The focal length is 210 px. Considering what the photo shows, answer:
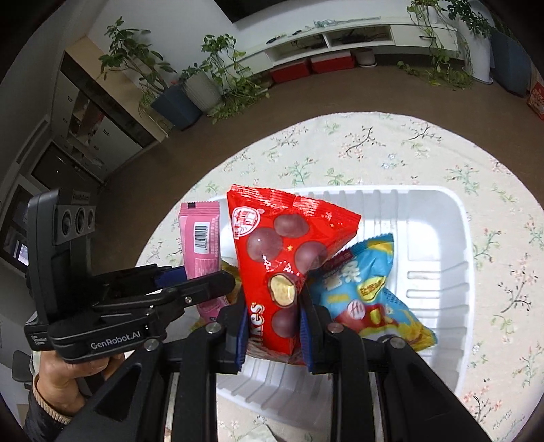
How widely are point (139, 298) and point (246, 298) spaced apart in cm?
6.9

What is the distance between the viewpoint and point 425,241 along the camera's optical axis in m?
0.141

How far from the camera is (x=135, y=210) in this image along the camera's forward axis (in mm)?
1755

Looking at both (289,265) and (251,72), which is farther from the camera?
(251,72)

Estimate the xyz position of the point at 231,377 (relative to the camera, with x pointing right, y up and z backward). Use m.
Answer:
(-0.037, -0.124, -0.150)

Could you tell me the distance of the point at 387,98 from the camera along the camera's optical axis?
86.8 cm

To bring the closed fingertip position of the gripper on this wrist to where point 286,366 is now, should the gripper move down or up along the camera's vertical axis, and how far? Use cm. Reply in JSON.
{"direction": "down", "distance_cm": 7.3}

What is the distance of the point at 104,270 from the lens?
5.462 ft

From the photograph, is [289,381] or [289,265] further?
[289,381]

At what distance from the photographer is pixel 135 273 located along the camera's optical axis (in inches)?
5.97

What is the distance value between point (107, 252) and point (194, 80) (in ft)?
6.548

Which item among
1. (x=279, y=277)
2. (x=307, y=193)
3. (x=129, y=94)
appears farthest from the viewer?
(x=129, y=94)

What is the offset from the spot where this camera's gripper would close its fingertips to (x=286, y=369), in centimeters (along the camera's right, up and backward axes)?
(1.1, -7.5, -2.1)

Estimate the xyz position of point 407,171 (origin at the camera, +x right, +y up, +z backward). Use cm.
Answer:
(13.9, 6.7, -17.6)

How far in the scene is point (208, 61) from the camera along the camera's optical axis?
4.243 feet

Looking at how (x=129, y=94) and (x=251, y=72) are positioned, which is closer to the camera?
(x=251, y=72)

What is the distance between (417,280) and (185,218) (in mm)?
185

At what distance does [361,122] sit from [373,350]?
26.4 cm

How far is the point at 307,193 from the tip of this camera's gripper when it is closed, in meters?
0.099

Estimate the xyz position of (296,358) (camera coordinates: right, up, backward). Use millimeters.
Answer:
(13, -66, -99)

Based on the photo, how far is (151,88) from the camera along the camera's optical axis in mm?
1578

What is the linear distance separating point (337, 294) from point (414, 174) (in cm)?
15.4

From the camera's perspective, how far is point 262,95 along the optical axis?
146.5 cm

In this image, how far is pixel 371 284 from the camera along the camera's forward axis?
0.376 ft

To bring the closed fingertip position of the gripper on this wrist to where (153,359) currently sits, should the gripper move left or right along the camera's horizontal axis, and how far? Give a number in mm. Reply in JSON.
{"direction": "left", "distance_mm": 42}

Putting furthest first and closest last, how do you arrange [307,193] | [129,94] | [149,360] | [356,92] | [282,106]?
[129,94] → [282,106] → [356,92] → [307,193] → [149,360]

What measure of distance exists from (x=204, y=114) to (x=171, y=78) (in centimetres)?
59.4
